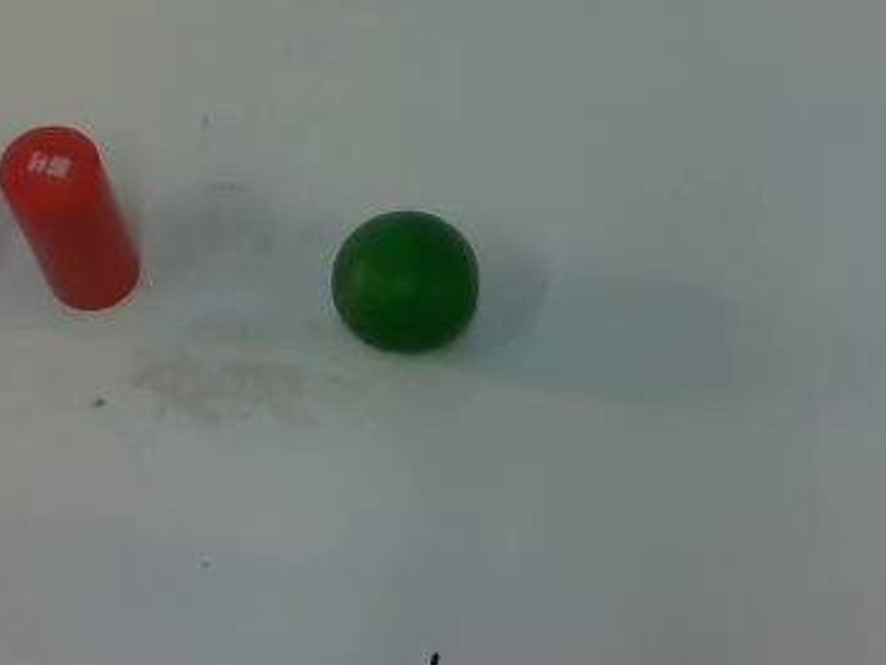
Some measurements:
Prompt: the ball how wide
Answer in centimeters.
Response: I'd say 4.3 cm.

Prompt: I want to know how far the ball is from the camera. Answer in centimeters.
Response: About 45.5 cm from the camera.

